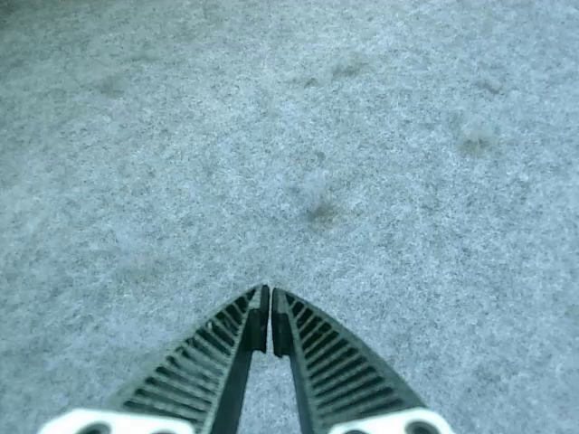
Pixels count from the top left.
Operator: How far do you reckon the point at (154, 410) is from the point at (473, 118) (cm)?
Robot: 23.1 centimetres
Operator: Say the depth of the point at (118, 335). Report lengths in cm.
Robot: 17.7 centimetres
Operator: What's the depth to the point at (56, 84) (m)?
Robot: 0.262 metres
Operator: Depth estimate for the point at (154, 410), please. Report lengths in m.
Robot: 0.078 metres
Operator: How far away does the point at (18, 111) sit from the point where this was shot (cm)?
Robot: 25.0 centimetres
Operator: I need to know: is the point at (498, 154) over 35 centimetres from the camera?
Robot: No
